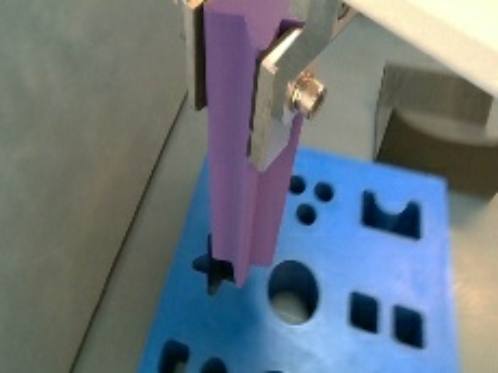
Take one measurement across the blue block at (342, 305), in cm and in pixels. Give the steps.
Real size ≈ 23.8 cm
Endpoints: (159, 305), (453, 305)
Size in the image = 453 - 159 = 294 px
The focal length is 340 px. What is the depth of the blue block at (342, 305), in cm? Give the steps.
Distance = focal length * real size / size in the image = 340 * 23.8 / 294 = 27.5 cm
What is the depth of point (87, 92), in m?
0.374
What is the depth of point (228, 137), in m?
0.162
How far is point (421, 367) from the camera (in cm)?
24.8
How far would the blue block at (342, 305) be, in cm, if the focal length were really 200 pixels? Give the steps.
Distance = focal length * real size / size in the image = 200 * 23.8 / 294 = 16.2 cm
